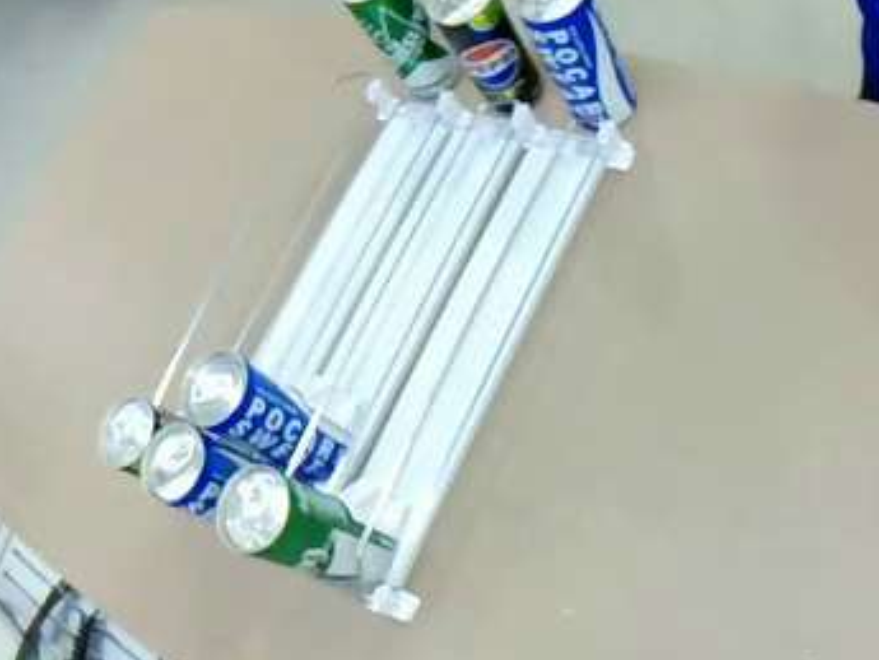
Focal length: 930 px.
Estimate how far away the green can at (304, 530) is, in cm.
55.1
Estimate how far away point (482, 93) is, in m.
0.712
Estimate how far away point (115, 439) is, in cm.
59.0
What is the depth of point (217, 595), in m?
0.671
